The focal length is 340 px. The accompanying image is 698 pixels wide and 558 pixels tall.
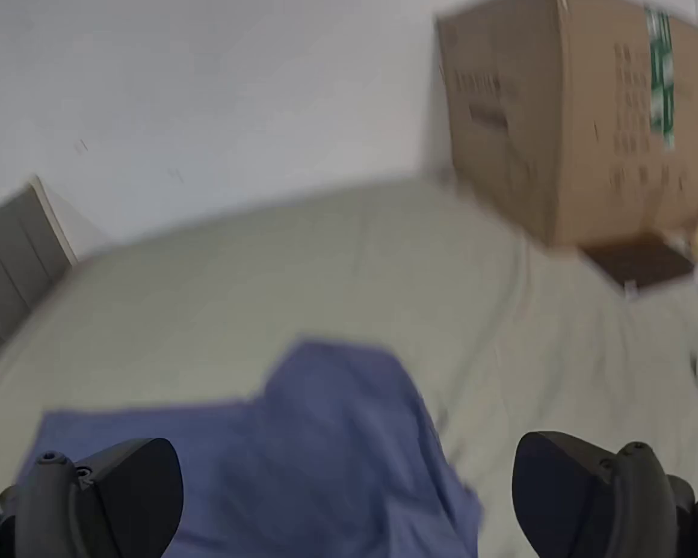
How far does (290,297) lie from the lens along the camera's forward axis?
60.8 cm

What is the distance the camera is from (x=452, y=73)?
870mm

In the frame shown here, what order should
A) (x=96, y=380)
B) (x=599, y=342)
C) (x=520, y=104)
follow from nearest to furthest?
(x=599, y=342) → (x=96, y=380) → (x=520, y=104)

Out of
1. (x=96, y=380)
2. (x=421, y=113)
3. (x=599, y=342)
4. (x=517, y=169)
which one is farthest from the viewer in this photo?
(x=421, y=113)

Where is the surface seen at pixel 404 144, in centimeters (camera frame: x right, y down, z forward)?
(18.0, -43.9, 105.6)

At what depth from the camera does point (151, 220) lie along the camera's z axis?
1.090m

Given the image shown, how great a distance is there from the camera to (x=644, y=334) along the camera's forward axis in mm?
379

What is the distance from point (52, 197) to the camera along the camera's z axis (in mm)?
974

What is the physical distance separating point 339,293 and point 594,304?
428 millimetres

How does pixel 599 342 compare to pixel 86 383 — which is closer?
pixel 599 342

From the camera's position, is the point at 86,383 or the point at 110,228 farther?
the point at 110,228

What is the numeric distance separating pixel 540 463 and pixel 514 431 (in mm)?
301

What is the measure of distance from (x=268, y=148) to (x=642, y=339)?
1.064m

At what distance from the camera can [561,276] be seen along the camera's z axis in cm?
52.6

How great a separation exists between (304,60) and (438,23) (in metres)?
0.426

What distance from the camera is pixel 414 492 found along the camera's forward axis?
28.5 centimetres

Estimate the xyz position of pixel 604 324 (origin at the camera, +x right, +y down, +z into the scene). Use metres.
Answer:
(0.379, 0.066, 0.415)

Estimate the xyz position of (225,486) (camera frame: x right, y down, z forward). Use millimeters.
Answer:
(-135, 230, 318)

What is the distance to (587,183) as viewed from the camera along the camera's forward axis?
51.3cm

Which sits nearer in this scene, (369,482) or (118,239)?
(369,482)

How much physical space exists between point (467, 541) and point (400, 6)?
3.947 ft

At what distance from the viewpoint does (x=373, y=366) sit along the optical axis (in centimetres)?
40.8

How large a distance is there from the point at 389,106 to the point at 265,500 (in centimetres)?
105.6
